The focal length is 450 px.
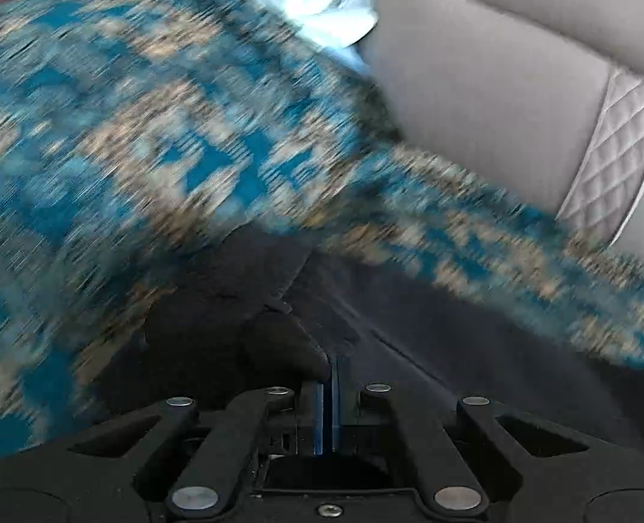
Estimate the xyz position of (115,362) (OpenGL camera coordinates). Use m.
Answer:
(-0.119, -0.058, -0.234)

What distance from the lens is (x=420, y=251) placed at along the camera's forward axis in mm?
385

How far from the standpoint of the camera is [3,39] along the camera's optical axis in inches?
8.89

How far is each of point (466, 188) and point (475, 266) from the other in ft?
0.463

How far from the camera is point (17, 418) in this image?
0.179 metres

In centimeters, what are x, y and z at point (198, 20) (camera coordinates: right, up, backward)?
(-11.3, 22.0, -35.8)

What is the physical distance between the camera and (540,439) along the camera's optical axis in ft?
0.255

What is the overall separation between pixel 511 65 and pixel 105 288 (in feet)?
1.612

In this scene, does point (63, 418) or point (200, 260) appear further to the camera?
point (200, 260)

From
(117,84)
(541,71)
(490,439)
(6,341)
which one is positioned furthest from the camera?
(541,71)

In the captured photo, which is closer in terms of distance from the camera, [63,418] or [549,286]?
[63,418]

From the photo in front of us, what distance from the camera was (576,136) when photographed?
455 mm

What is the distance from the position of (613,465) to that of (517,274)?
35.8 centimetres

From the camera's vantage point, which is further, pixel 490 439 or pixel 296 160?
pixel 296 160

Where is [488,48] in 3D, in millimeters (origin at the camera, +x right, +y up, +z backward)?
(202, 260, -478)

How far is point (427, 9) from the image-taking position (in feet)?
1.640

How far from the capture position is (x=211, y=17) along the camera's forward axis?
0.366 m

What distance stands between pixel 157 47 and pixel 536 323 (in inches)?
14.93

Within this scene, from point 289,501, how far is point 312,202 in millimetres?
380

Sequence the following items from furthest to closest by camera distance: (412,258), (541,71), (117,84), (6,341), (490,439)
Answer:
(541,71), (412,258), (117,84), (6,341), (490,439)

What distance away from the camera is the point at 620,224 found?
1.515 ft

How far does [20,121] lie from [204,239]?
0.506 feet

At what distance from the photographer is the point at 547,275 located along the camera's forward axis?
15.91 inches
